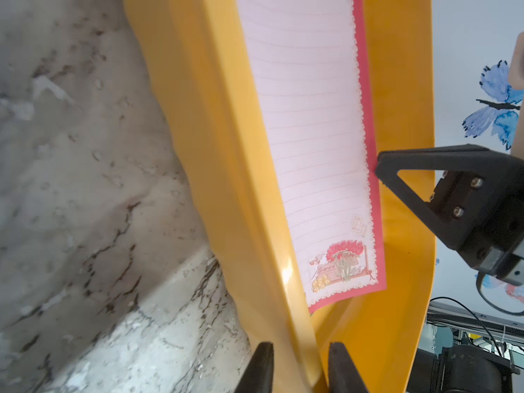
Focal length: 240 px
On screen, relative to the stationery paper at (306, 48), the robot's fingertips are lower.
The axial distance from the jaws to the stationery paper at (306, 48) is 9.4 centimeters.
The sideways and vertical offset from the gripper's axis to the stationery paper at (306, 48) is 0.5 centimeters to the right and 10.6 centimeters up.
